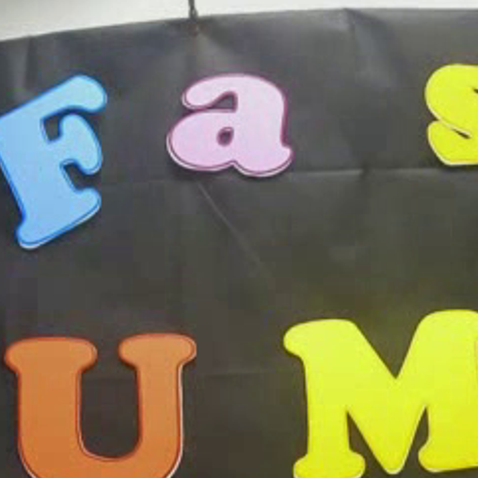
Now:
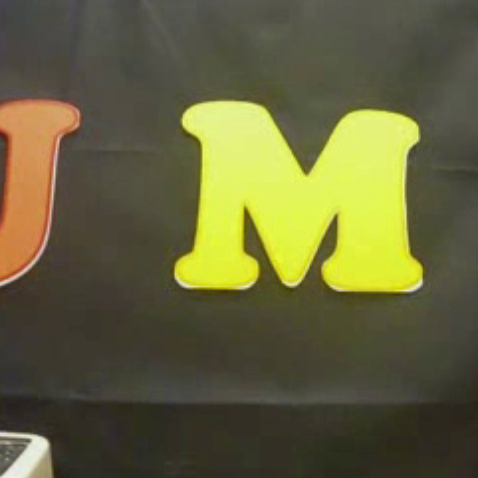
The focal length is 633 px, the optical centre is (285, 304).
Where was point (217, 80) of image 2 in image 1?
[308, 301]
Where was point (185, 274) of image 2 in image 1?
[303, 473]
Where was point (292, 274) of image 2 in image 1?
[393, 463]
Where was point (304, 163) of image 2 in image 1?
[392, 368]
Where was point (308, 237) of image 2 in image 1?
[403, 430]
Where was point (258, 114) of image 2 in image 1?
[348, 329]
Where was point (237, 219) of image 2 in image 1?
[341, 423]
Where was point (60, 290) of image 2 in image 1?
out of view
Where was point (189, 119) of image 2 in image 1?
[290, 341]
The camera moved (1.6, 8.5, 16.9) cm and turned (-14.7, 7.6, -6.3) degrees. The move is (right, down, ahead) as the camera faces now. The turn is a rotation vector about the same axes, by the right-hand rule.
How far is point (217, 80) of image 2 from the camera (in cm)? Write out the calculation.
Same point in image 1: (308, 301)
Lens distortion: too large to triangulate
Depth ~ 87.0 cm
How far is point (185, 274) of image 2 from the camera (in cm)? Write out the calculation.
Same point in image 1: (303, 473)
Lens distortion: too large to triangulate
Depth ~ 86.5 cm
